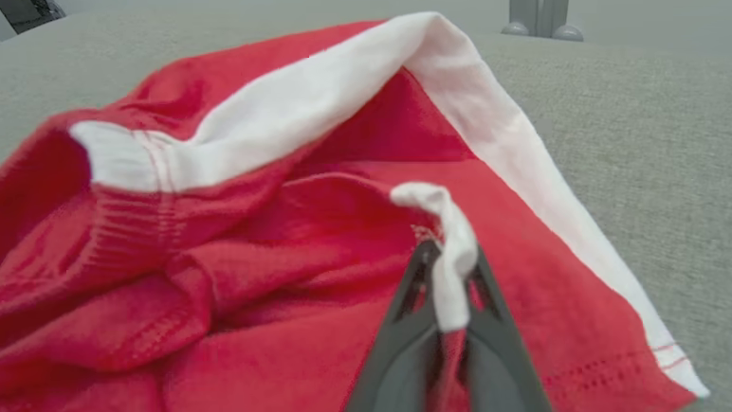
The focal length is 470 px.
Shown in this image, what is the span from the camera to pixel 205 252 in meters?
0.132

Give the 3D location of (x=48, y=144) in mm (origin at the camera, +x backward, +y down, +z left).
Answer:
(-130, -16, 80)

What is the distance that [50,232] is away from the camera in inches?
5.32

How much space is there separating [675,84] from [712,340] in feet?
0.544

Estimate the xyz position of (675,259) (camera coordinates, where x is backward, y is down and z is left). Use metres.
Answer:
(-0.152, 0.019, -0.109)

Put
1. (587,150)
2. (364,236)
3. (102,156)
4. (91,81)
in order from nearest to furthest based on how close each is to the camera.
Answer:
(102,156), (364,236), (587,150), (91,81)

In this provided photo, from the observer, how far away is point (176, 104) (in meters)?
0.156

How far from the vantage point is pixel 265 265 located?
0.137 meters

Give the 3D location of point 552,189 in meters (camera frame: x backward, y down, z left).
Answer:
(-0.165, -0.006, -0.068)

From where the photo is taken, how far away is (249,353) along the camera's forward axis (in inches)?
5.23

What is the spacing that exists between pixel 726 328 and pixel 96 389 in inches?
7.19

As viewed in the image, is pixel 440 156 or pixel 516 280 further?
pixel 440 156

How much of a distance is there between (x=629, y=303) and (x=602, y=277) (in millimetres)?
12

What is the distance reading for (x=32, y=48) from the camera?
446 millimetres

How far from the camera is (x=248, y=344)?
0.135 metres

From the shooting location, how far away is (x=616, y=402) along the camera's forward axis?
0.394 ft

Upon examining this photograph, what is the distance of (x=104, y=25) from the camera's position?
0.457 meters

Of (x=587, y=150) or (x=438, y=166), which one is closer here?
(x=438, y=166)

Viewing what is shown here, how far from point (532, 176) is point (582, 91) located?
0.103 metres

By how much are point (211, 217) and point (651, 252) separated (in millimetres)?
145

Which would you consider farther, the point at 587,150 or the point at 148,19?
the point at 148,19

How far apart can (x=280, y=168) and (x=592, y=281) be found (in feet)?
0.329

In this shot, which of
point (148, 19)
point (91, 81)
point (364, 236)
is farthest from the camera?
point (148, 19)
